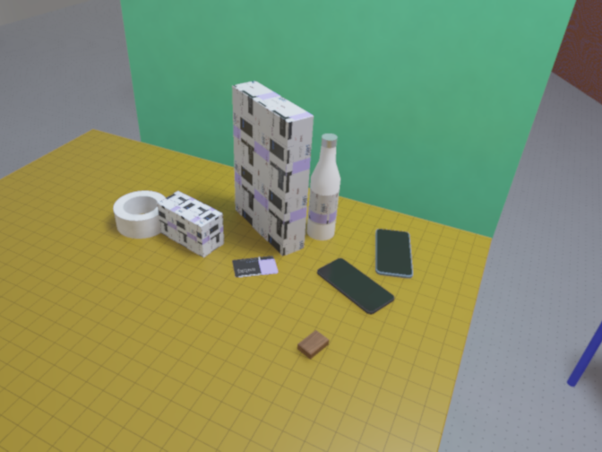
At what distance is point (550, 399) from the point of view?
67.74 inches

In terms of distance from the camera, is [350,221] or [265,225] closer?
[265,225]

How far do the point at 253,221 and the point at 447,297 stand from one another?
1.415 feet

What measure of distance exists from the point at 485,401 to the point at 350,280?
3.230ft

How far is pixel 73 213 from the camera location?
1.130 m

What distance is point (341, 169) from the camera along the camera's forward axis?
1.461 meters

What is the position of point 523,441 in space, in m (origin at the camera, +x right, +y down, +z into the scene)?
(0.673, 0.654, 1.589)

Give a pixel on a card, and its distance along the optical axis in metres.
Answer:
(254, 266), 1.017 metres

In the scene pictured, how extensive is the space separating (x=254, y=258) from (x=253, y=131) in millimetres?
258

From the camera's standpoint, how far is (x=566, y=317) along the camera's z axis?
203.7 cm

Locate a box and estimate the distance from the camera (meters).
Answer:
(271, 164), 0.967 meters

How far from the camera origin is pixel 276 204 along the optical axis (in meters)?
1.002

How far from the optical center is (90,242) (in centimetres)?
105.0

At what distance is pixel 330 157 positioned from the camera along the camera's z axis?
1000 millimetres

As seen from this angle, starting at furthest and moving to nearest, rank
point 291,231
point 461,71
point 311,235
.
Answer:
point 461,71 → point 311,235 → point 291,231

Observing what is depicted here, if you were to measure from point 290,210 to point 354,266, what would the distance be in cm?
17.2

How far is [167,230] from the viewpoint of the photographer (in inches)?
42.15

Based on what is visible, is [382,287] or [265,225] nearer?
[382,287]

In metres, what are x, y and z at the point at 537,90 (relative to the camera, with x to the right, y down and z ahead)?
(0.517, -0.297, 1.149)
